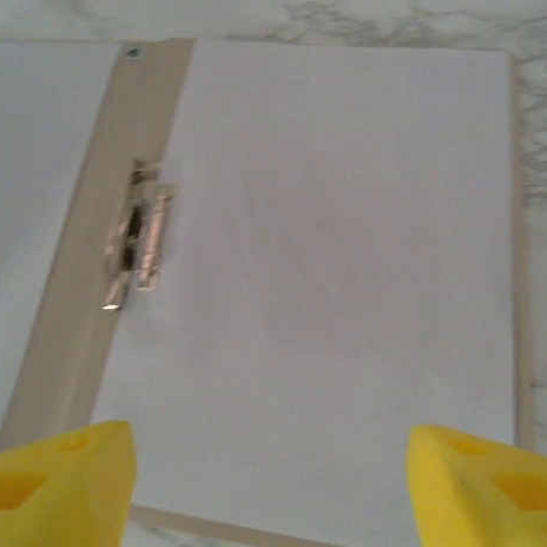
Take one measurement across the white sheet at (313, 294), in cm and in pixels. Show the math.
True size ≈ 19.6 cm
Edges: (156, 289), (511, 301)
Apparent size = √((511 − 156)² + (301 − 289)²) = 355 px
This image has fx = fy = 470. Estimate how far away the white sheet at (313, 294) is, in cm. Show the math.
Distance = focal length × true size / apparent size = 470 × 19.6 / 355 = 25.9 cm
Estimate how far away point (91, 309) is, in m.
0.27
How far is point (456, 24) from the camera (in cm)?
31.2
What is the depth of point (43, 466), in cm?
7.2
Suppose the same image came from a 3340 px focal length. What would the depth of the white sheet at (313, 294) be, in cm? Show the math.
Distance = focal length × true size / apparent size = 3340 × 19.6 / 355 = 184.4 cm
